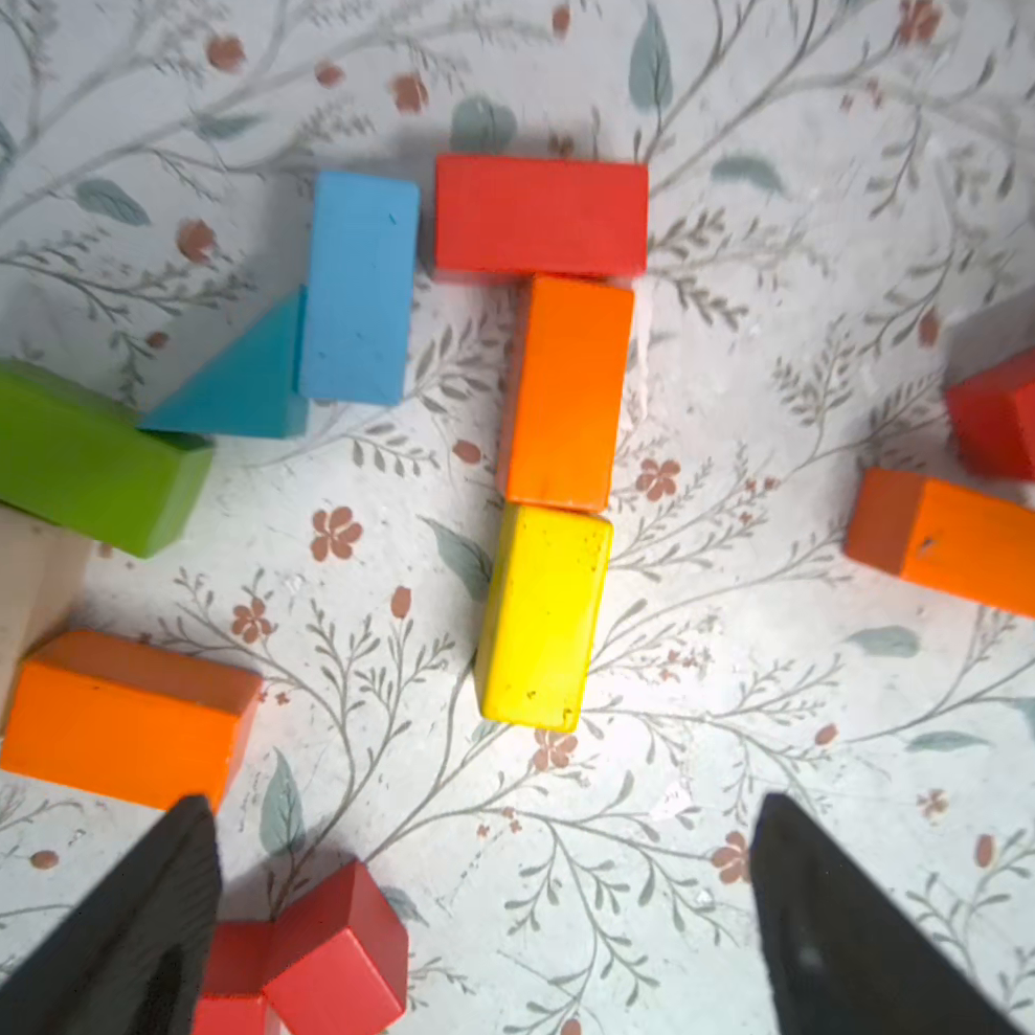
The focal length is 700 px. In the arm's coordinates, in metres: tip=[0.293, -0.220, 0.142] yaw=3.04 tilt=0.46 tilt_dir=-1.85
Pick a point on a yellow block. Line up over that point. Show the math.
Yellow block: pixel (532, 664)
Where the gripper would land: (446, 595)
Offset right in the image ≈ 0.022 m
Offset up in the image ≈ -0.013 m
Image right, in the arm's axes = (cos(yaw), sin(yaw)) = (cos(3.04), sin(3.04)) = (-0.995, 0.101)
Image up, in the arm's axes = (-sin(yaw), cos(yaw)) = (-0.101, -0.995)
Move = offset right · image right + offset up · image up = 0.022 · (-0.995, 0.101) + (-0.013) · (-0.101, -0.995) = (-0.021, 0.015) m
Target = tip + move = (0.293, -0.220) + (-0.021, 0.015) = (0.272, -0.205) m
Length of the move = √((-0.021)² + 0.015²) = 0.026 m
Already lined up (within 0.02 m)? 0.026 ≥ 0.02, so no
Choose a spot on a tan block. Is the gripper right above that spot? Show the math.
Tan block: pixel (2, 568)
Where the gripper would land: (446, 595)
Offset right in the image ≈ -0.117 m
Offset up in the image ≈ 0.016 m
Image right, in the arm's axes = (cos(yaw), sin(yaw)) = (cos(3.04), sin(3.04)) = (-0.995, 0.101)
Image up, in the arm's axes = (-sin(yaw), cos(yaw)) = (-0.101, -0.995)
Move = offset right · image right + offset up · image up = -0.117 · (-0.995, 0.101) + 0.016 · (-0.101, -0.995) = (0.115, -0.028) m
Target = tip + move = (0.293, -0.220) + (0.115, -0.028) = (0.408, -0.248) m
Length of the move = √(0.115² + (-0.028)²) = 0.118 m
Lined up (within 0.02 m)? 0.118 ≥ 0.02, so no
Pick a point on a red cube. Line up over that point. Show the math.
Red cube: pixel (337, 983)
Where the gripper would land: (446, 595)
Offset right in the image ≈ -0.032 m
Offset up in the image ≈ -0.096 m
Image right, in the arm's axes = (cos(yaw), sin(yaw)) = (cos(3.04), sin(3.04)) = (-0.995, 0.101)
Image up, in the arm's axes = (-sin(yaw), cos(yaw)) = (-0.101, -0.995)
Move = offset right · image right + offset up · image up = -0.032 · (-0.995, 0.101) + (-0.096) · (-0.101, -0.995) = (0.042, 0.092) m
Target = tip + move = (0.293, -0.220) + (0.042, 0.092) = (0.335, -0.128) m
Length of the move = √(0.042² + 0.092²) = 0.101 m
Already lined up (within 0.02 m)? 0.101 ≥ 0.02, so no
